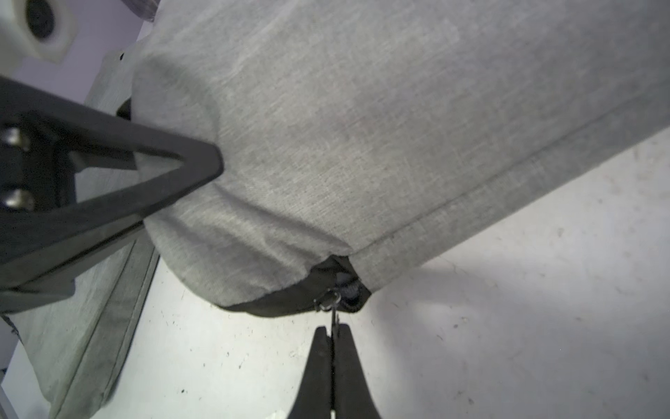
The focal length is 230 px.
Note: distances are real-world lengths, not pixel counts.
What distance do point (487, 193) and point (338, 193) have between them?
2.25 inches

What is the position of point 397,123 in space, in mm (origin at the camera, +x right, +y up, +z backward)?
(27, 31, -94)

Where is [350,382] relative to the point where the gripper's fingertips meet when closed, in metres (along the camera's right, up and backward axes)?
(0.005, 0.005, 0.029)

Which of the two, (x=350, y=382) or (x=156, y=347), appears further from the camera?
(x=156, y=347)

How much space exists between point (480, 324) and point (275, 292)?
0.304 feet

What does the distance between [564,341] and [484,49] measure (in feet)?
0.357

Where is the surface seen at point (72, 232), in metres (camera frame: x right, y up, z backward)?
(-0.095, -0.009, -0.085)

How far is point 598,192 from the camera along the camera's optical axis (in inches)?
3.77

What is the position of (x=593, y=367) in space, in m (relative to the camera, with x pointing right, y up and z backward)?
(0.096, -0.055, -0.086)

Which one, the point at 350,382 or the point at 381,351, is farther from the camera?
the point at 381,351

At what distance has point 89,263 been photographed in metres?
0.104

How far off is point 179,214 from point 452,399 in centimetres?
14.4

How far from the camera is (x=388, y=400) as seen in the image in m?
0.112

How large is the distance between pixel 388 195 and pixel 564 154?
0.212 feet

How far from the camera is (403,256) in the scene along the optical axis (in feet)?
0.333

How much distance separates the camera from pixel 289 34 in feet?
0.349

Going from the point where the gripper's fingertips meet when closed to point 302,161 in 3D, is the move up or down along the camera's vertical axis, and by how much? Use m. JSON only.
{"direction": "up", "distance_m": 0.070}

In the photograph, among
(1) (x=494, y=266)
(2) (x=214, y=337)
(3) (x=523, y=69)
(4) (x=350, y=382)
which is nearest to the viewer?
(4) (x=350, y=382)

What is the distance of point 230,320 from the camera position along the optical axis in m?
0.172

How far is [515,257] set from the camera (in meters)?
0.104

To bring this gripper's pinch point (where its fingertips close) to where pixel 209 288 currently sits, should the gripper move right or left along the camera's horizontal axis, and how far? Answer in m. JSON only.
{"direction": "left", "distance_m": 0.054}

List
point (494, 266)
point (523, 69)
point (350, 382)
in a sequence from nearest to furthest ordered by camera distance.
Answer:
point (350, 382), point (523, 69), point (494, 266)

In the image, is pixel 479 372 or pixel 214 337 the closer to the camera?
pixel 479 372

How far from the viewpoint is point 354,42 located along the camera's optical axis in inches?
4.00

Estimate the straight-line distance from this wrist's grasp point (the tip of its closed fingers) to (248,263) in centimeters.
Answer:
4.7

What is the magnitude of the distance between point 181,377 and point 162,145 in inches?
6.54

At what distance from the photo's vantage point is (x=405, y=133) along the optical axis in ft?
0.308
